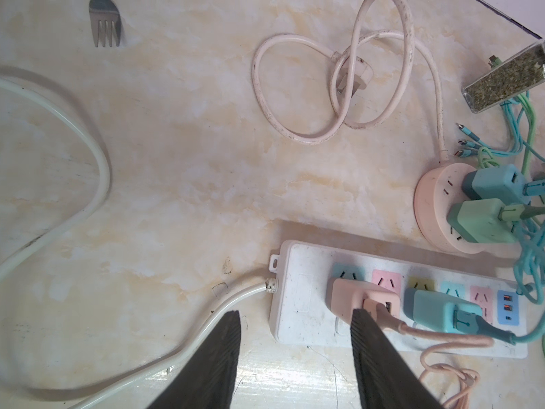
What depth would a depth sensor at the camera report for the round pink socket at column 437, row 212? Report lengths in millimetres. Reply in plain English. 237 millimetres, roughly.
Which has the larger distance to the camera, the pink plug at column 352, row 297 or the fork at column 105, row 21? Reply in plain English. It would be the fork.
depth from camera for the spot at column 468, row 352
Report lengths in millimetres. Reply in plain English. About 226 millimetres from the camera.
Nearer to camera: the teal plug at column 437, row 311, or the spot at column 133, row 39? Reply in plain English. The teal plug at column 437, row 311 is nearer.
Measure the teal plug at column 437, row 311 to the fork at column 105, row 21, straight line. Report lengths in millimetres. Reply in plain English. Estimated: 376 millimetres.
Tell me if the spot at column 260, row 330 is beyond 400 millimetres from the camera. No
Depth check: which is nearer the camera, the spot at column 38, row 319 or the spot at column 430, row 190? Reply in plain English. I'd say the spot at column 38, row 319.
